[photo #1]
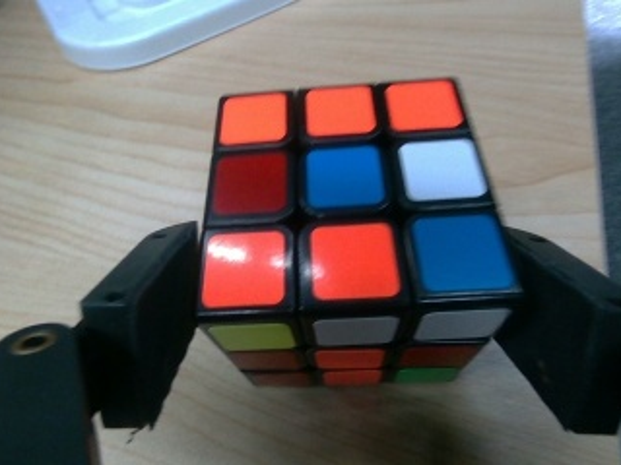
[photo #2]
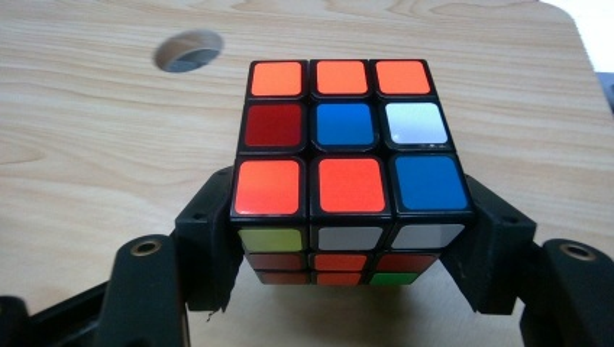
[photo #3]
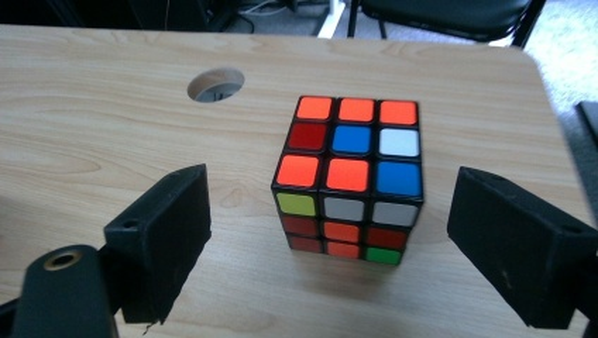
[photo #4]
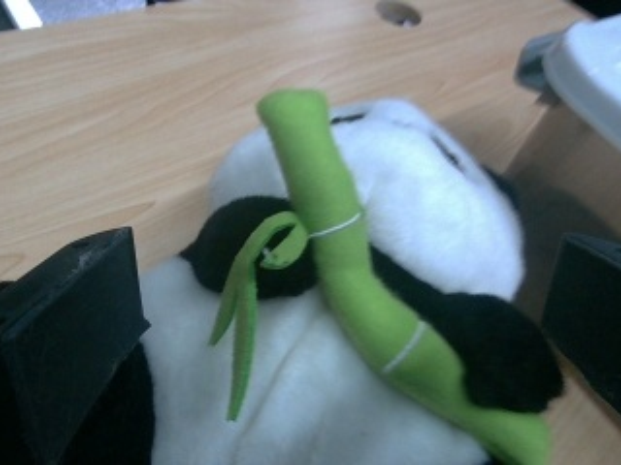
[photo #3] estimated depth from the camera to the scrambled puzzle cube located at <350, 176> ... 0.11 metres
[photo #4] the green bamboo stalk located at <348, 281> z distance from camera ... 0.12 metres
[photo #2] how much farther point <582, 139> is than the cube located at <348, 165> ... 0.08 metres
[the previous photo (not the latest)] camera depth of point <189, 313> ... 0.14 metres
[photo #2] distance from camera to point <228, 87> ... 0.19 metres
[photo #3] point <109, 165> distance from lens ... 0.21 metres
